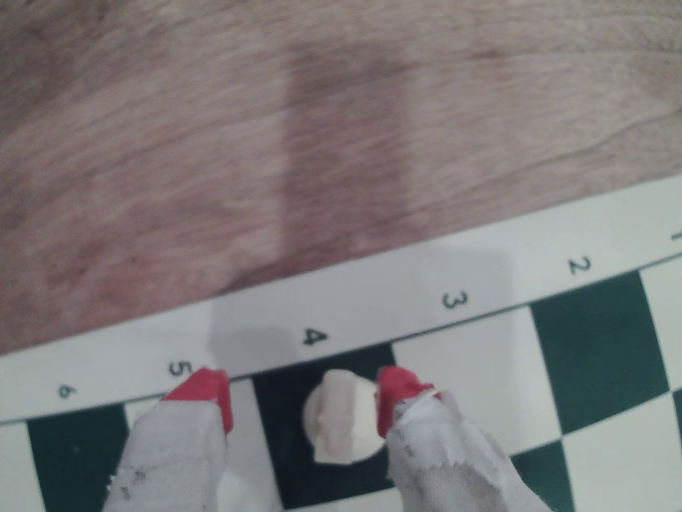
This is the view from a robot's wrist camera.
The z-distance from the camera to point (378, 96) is 17.0 cm.
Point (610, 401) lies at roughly 13.9 cm from the camera.
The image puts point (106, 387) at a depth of 15.0 cm.
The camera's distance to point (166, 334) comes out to 15.4 cm.
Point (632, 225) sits 15.2 cm from the camera.
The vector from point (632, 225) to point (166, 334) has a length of 13.7 cm.
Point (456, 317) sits 14.9 cm from the camera.
